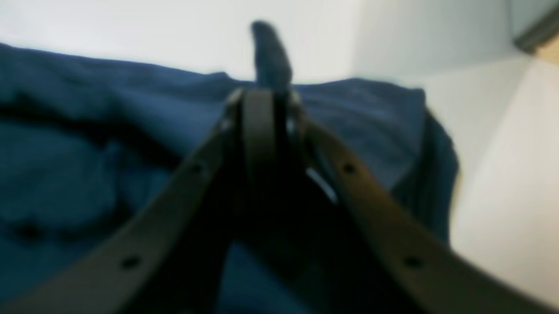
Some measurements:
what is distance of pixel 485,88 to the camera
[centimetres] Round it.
approx. 30cm

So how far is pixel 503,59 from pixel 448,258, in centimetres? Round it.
approx. 33cm

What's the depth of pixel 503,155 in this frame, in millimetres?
approx. 281mm

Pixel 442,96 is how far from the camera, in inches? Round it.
approx. 12in

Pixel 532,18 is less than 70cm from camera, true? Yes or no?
yes

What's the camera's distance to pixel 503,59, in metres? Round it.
approx. 0.32m

